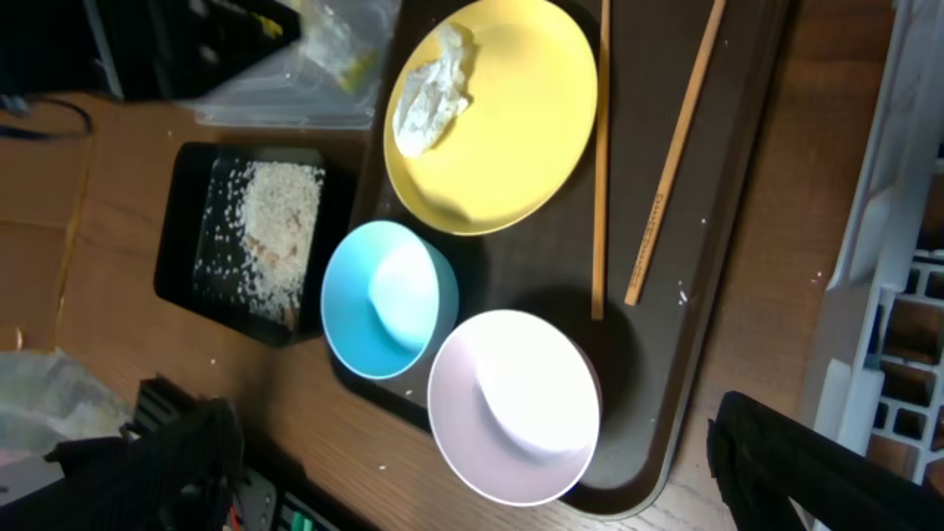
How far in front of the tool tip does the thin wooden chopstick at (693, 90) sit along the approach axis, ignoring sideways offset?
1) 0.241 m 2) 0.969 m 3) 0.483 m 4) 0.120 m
1
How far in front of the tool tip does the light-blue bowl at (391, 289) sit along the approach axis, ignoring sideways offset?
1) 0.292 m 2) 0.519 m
1
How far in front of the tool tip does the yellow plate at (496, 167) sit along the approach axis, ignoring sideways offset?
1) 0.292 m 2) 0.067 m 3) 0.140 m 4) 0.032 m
1
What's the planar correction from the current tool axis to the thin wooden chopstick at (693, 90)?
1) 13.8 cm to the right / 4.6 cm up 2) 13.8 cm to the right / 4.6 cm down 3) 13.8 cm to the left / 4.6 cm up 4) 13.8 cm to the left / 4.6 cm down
1
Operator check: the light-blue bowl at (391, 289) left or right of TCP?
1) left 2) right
1
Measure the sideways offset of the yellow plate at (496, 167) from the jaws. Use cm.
2.0 cm to the right
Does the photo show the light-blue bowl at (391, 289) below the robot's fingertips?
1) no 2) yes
1
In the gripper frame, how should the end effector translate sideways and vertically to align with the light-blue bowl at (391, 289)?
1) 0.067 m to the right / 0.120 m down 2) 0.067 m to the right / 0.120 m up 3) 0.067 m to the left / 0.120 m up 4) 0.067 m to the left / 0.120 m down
4
